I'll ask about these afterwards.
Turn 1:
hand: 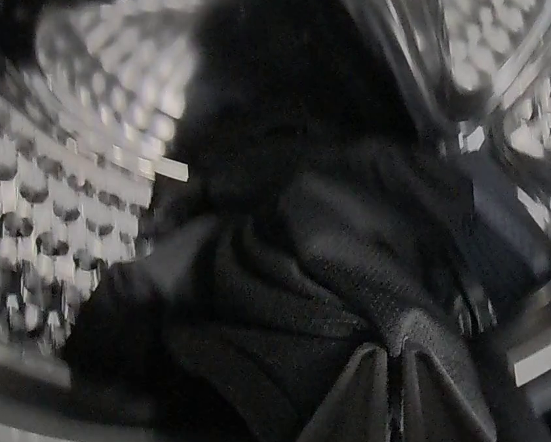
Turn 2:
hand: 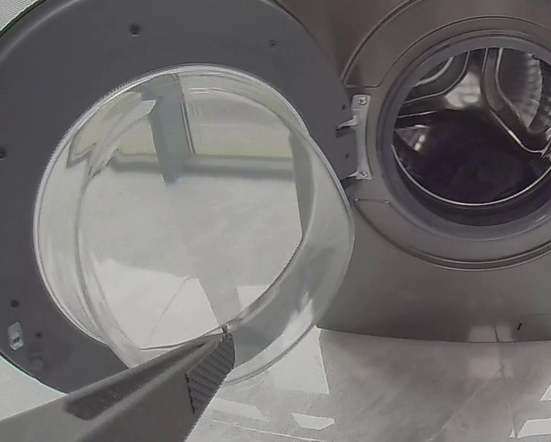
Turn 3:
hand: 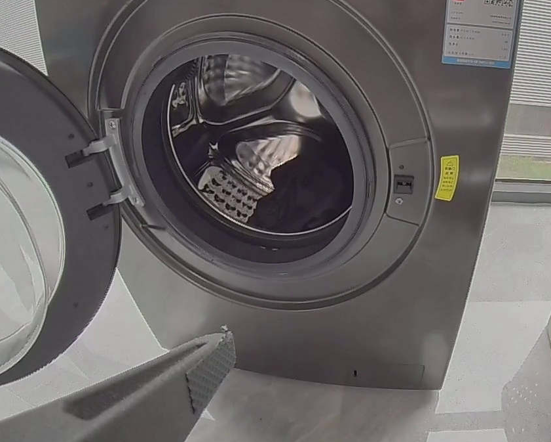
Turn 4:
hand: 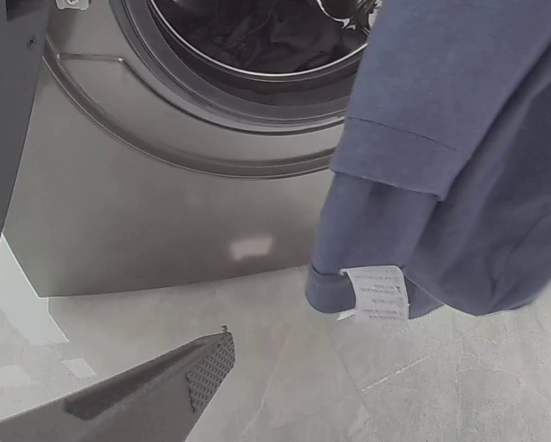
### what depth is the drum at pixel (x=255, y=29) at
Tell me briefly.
Close to 39.3 centimeters.

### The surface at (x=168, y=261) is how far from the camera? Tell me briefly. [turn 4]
The surface at (x=168, y=261) sits about 47.1 centimeters away.

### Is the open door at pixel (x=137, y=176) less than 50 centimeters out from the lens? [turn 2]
yes

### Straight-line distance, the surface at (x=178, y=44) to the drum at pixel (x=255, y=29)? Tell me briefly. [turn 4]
roughly 13.0 centimeters

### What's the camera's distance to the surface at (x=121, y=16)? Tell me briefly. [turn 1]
Depth: 20.3 centimeters.

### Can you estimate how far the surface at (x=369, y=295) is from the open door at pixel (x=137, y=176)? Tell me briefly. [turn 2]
My estimate is 48.6 centimeters.

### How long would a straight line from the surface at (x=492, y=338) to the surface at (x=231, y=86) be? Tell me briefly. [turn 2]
That's roughly 68.3 centimeters.

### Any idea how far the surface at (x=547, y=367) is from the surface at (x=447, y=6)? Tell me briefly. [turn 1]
roughly 23.8 centimeters

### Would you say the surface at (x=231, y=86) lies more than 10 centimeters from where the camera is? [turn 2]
yes

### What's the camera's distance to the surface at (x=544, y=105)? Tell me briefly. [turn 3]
84.4 centimeters, roughly.

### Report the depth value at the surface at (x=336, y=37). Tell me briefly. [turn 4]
It's about 37.8 centimeters away.

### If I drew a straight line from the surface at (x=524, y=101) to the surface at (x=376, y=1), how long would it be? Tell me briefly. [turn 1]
Somewhere around 17.5 centimeters.

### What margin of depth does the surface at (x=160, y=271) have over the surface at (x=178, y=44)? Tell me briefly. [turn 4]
Roughly 17.8 centimeters.

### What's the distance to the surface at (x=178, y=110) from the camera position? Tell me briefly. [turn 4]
The depth is 30.4 centimeters.

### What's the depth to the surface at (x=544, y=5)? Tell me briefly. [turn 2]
Maybe 26.3 centimeters.

